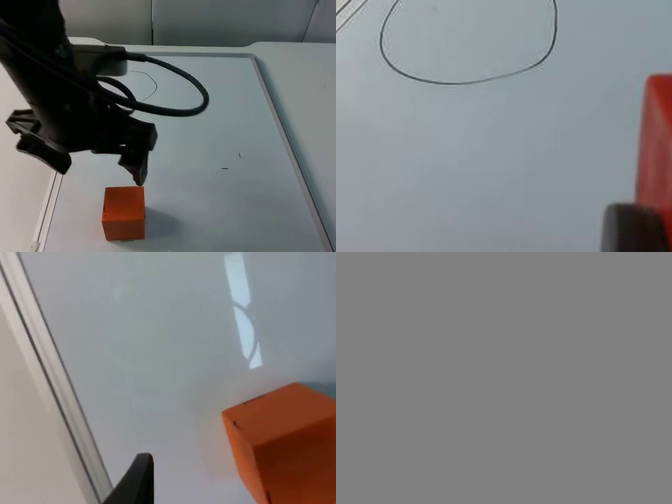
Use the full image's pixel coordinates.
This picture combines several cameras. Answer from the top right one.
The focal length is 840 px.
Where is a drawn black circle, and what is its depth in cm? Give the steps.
Pixel: (469, 19)
Opposite edges: (383, 20), (557, 20)
Size in pixels = 557 − 383 = 174 px
True size ≈ 13.3 cm
Distance = focal length × true size / size in pixels = 840 × 13.3 / 174 = 64.2 cm
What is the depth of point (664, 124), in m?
0.112
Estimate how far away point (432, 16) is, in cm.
64.5
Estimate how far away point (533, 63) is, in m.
0.621
